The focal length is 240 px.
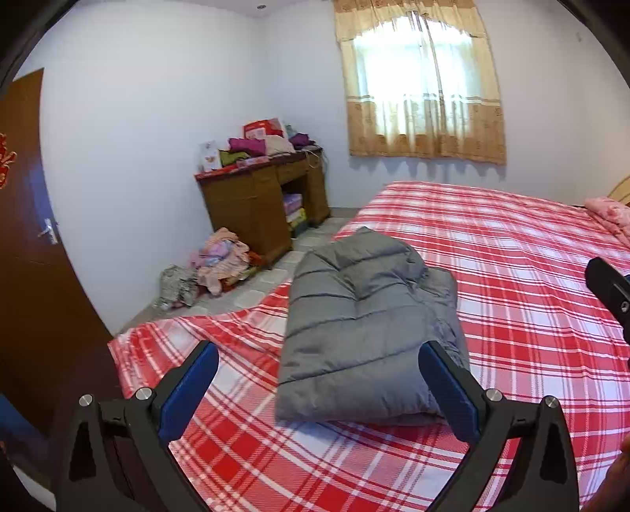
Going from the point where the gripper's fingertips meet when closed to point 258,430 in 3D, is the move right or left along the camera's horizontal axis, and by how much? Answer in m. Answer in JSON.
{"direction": "left", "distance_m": 0.074}

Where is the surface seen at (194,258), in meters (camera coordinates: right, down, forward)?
(-0.934, -0.089, 1.676)

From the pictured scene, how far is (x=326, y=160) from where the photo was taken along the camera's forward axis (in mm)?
2320

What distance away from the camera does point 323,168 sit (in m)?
2.378

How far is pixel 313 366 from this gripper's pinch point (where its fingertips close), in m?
0.140

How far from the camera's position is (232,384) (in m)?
0.310

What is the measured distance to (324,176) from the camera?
235.4cm

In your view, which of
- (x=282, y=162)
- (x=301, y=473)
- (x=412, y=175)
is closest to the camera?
(x=301, y=473)

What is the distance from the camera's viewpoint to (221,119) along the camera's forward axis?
172.1 centimetres

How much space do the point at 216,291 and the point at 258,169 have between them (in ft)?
2.900

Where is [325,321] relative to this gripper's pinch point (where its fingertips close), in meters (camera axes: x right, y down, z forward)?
(0.010, 0.028, 0.165)

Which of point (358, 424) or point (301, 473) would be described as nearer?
point (301, 473)

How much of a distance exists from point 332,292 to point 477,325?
0.875 ft

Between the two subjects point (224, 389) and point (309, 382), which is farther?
point (224, 389)

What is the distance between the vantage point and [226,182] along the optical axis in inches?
61.85

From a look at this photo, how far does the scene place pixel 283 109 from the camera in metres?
2.189

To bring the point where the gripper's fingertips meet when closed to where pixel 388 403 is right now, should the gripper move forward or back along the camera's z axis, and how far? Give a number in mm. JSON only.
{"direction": "forward", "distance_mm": 78}

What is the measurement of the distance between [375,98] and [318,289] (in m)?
2.158

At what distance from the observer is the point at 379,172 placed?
2.155 m

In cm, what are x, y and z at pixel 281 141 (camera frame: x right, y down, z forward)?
(-31.4, -111.9, 187.6)

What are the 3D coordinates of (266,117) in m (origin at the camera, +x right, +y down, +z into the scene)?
(-0.544, -1.636, 2.185)

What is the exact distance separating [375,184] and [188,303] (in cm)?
196.0

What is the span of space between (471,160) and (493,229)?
1.532 meters

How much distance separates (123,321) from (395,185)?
6.500 ft

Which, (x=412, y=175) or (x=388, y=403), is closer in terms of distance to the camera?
(x=388, y=403)

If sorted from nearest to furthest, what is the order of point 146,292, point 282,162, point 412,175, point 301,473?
point 301,473 < point 146,292 < point 282,162 < point 412,175

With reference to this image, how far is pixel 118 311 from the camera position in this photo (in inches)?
48.16
